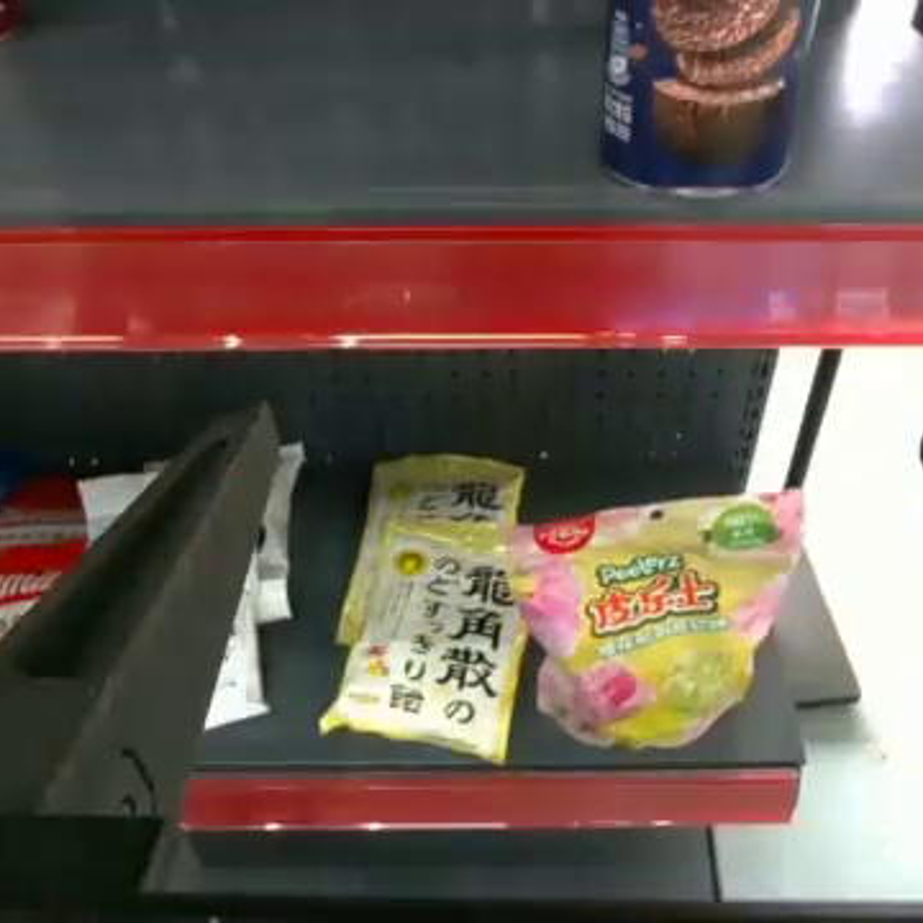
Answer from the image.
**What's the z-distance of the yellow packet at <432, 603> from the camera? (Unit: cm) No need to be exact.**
approx. 65 cm

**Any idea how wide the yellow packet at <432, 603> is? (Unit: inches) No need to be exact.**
approx. 5 in

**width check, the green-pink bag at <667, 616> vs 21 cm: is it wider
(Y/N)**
N

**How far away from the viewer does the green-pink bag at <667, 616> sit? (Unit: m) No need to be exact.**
approx. 0.53 m

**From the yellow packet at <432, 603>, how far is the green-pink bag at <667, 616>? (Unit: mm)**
approx. 203 mm

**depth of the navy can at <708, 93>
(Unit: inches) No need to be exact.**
approx. 10 in

